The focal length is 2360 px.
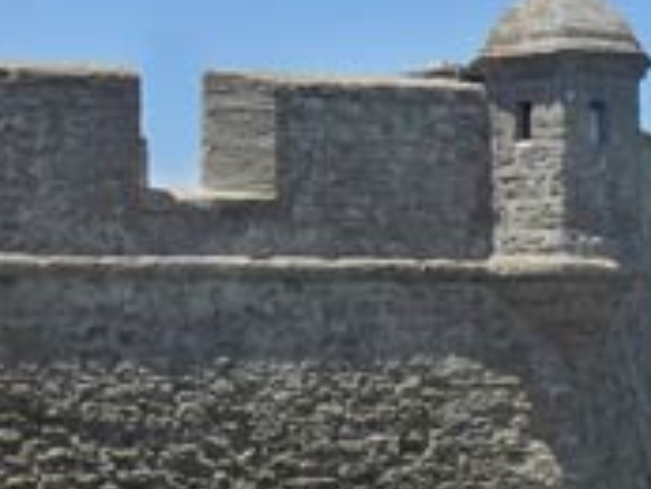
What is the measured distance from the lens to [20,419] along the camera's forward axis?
12.5 metres

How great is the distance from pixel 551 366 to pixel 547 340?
0.16 m

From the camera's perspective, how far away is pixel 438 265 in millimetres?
13520

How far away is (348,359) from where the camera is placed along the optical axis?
13300mm

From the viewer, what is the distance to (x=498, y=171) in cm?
1383

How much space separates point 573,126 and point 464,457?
2034 mm

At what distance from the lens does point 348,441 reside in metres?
13.2

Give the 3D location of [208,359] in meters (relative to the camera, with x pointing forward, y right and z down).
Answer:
(12.97, -0.63, 0.62)

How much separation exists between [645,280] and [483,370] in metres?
2.34

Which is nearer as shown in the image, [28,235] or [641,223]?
[28,235]

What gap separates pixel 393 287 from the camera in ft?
44.1

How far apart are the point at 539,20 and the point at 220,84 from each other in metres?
2.03

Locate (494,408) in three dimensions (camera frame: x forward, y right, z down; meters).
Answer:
(13.57, 0.97, 0.94)

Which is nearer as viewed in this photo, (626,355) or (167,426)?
(167,426)

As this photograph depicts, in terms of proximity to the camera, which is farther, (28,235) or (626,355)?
(626,355)

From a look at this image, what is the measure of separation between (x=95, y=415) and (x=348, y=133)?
2.16 meters

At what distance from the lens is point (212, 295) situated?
512 inches

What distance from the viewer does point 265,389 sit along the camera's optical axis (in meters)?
13.1

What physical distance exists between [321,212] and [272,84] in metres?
0.76

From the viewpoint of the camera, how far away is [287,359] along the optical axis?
13172 millimetres

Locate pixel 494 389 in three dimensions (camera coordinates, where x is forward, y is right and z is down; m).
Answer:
(13.60, 0.97, 0.83)
